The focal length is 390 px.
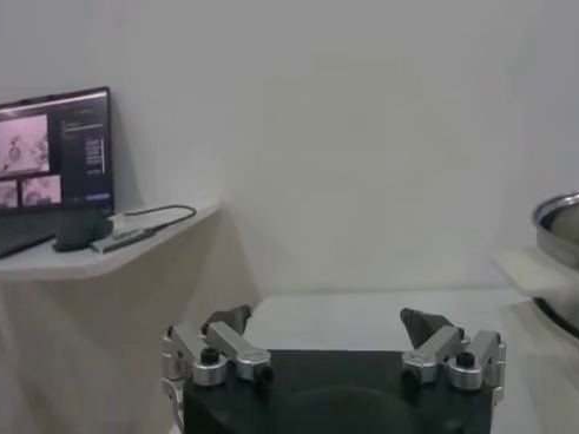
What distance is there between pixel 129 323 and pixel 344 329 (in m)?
0.564

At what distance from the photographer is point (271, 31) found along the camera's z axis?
28.04 inches

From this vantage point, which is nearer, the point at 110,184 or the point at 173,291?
the point at 110,184

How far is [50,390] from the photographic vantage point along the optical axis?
1056mm

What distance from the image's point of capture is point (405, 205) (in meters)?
0.703

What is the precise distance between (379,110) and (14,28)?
80.8 centimetres

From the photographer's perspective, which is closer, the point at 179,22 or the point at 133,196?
the point at 179,22

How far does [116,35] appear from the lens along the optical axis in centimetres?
80.5

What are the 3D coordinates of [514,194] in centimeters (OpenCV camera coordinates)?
(38.9, -4.0, 64.5)

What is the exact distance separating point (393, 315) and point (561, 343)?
35.9cm

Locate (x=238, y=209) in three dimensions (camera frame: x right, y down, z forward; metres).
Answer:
(-0.102, -0.015, 0.800)

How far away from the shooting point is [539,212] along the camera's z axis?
1.241 feet

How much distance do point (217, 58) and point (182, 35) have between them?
0.085m

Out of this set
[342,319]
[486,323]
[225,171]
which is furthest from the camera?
[225,171]

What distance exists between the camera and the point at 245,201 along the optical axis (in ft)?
2.600

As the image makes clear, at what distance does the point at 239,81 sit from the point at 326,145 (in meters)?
0.206

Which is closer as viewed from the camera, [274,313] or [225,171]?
[274,313]

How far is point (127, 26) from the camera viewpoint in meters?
0.794

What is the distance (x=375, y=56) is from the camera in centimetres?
66.9

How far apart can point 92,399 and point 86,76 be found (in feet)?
2.599

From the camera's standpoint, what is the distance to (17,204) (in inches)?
34.20

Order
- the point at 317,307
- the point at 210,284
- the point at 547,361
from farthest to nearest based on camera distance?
the point at 210,284
the point at 317,307
the point at 547,361

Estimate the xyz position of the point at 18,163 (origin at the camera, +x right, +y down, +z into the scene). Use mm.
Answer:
(-590, -117, 874)
